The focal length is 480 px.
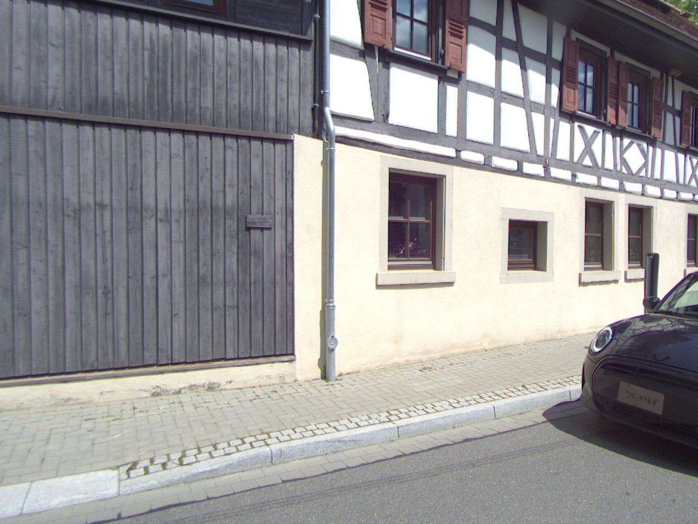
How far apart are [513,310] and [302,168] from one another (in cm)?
389

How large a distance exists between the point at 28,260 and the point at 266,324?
2.16m

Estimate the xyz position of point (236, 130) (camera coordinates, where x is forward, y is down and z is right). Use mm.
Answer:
(4941, -1277, -1140)

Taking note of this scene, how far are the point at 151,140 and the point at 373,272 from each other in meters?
2.71

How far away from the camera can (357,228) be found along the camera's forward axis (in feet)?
18.3

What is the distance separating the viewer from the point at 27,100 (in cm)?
439

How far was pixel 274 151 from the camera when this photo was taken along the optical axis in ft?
16.7

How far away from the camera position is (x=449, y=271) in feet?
20.9

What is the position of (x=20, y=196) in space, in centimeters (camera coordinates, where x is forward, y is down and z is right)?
(427, -53, -281)

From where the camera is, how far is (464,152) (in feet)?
22.1

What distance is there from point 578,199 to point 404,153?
3.58m

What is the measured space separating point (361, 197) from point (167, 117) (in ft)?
7.14

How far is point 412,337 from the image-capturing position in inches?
241

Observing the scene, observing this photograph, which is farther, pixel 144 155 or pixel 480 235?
pixel 480 235

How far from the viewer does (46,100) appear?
174 inches

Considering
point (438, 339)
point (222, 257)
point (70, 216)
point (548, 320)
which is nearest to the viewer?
point (70, 216)

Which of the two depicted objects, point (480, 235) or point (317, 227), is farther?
point (480, 235)

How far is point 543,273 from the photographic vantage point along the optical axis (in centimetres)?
740

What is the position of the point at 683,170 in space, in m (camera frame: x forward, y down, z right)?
(10.67, -2.00, 7.67)

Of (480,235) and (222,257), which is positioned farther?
(480,235)

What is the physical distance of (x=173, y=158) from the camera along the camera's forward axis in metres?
4.72

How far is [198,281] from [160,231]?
585 mm

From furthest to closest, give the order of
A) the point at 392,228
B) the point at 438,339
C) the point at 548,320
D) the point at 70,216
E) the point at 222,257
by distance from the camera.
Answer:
the point at 392,228
the point at 548,320
the point at 438,339
the point at 222,257
the point at 70,216
